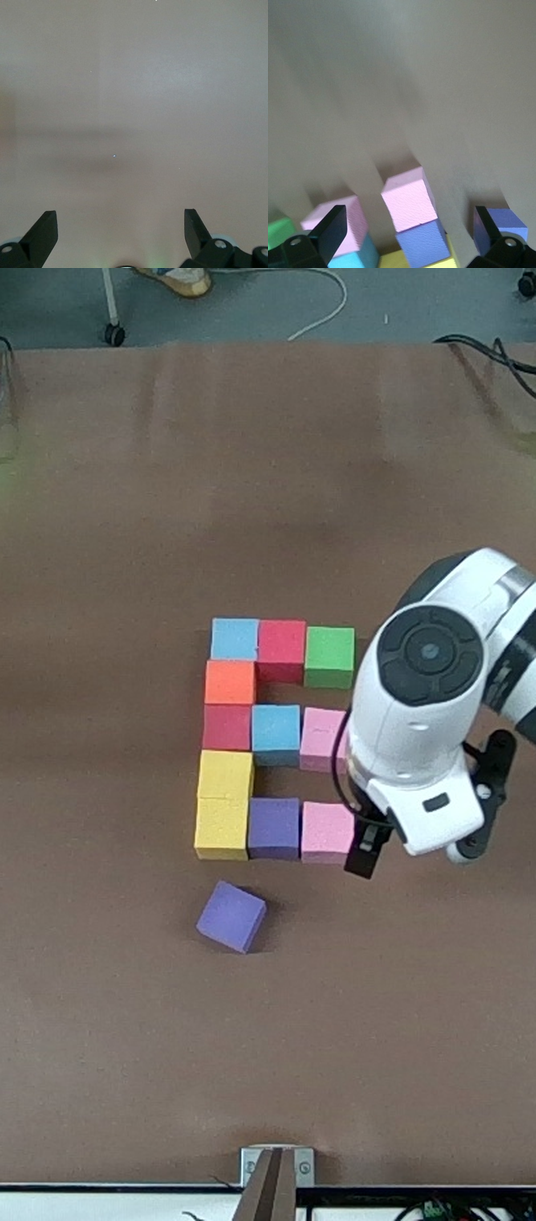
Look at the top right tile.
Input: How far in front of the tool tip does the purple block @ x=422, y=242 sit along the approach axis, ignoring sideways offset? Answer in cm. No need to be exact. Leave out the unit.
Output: 13
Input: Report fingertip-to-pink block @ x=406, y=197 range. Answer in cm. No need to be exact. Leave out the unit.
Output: 13
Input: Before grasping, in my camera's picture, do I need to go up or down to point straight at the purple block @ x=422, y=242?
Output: down
